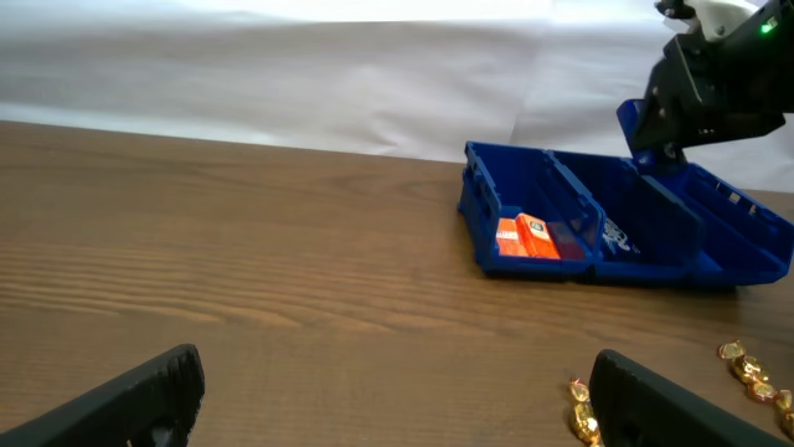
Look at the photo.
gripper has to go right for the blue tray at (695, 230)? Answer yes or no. yes
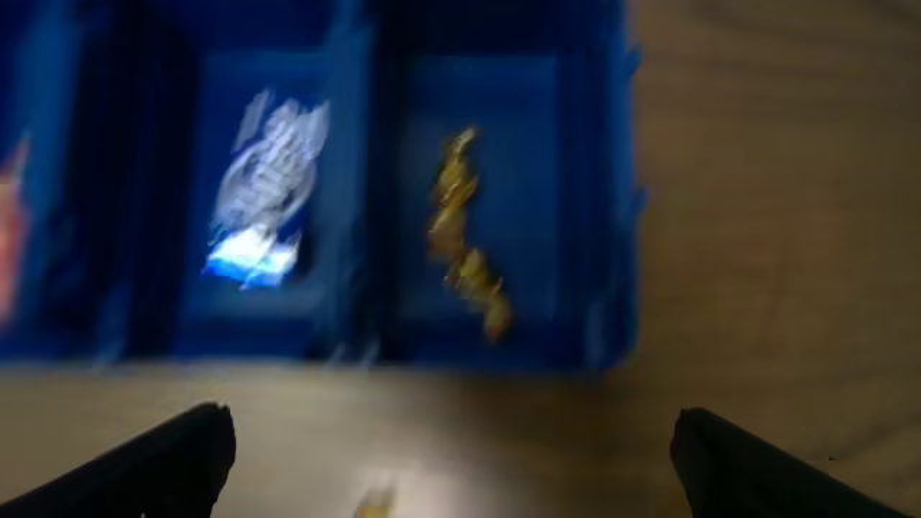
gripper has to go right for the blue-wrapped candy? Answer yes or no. no
